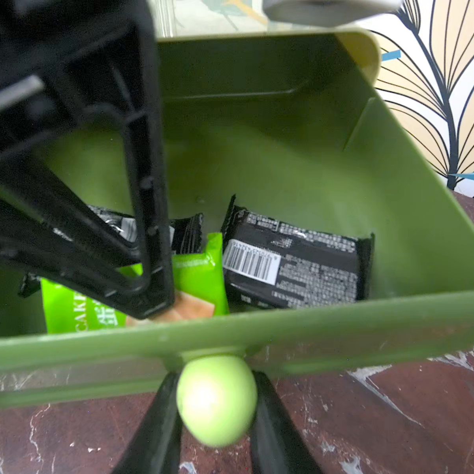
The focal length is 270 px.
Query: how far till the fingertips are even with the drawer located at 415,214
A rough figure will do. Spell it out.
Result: Fifty-two millimetres.
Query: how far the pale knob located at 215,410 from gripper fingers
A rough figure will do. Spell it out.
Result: Thirty-two millimetres.
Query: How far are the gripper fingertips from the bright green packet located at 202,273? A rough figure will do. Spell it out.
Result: Thirty-eight millimetres.
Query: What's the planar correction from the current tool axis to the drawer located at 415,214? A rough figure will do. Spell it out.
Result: Right ninety-two millimetres / up forty millimetres.
